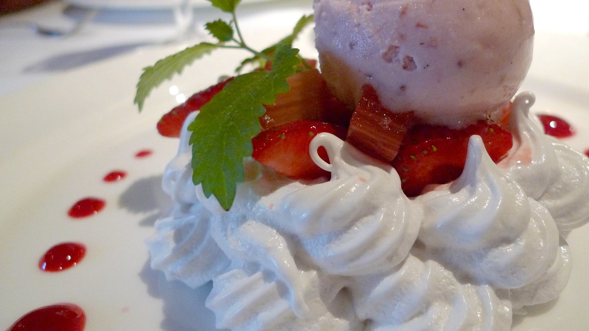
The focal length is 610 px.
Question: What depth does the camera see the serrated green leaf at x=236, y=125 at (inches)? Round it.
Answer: I'd say 5 inches.

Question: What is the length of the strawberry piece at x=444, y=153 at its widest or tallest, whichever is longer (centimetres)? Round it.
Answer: 3 centimetres, roughly.

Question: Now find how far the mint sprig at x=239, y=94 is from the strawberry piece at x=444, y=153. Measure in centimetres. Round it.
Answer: My estimate is 5 centimetres.

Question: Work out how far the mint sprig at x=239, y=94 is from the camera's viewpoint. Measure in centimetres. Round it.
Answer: About 14 centimetres from the camera.

